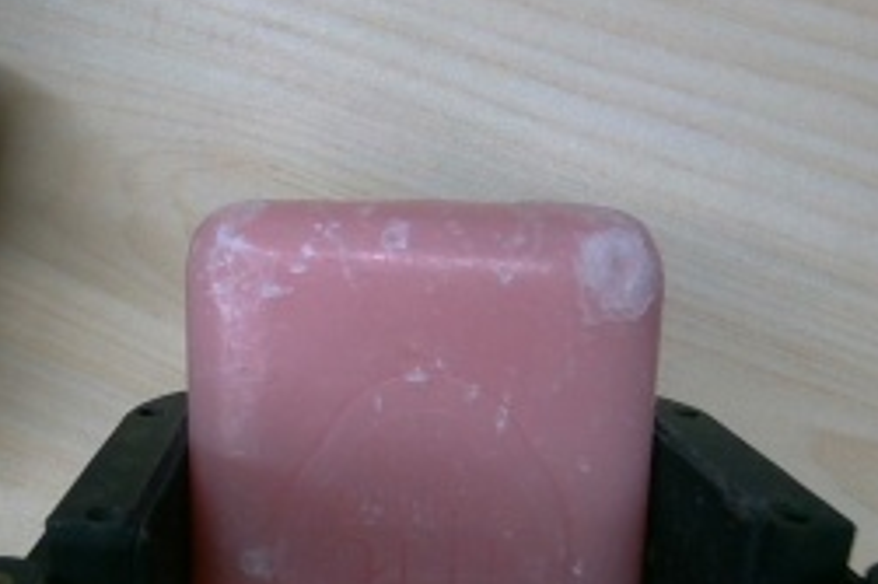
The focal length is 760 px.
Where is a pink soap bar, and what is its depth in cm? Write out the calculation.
Position in the image: (421, 337)
Edge pixels: (197, 510), (641, 510)
Apparent size = 641 - 197 = 444 px
Real size ≈ 4.8 cm
Distance from the camera = focal length × real size / apparent size = 760 × 4.8 / 444 = 8.2 cm
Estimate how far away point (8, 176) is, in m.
0.182
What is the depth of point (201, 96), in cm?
18.0
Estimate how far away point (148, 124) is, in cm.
18.1
